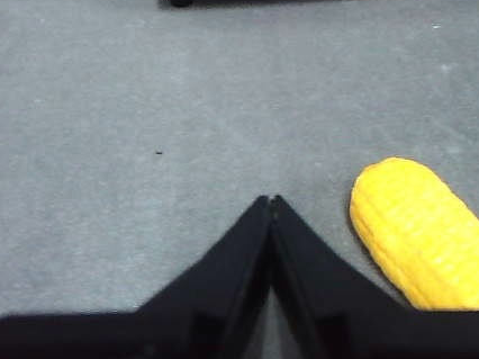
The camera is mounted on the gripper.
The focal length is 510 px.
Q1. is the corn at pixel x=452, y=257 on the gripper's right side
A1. Yes.

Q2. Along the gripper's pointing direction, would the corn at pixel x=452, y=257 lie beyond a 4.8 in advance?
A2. No.

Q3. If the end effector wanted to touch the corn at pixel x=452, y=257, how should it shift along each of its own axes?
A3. Right 2.6 in, down 1.7 in and forward 2.0 in.

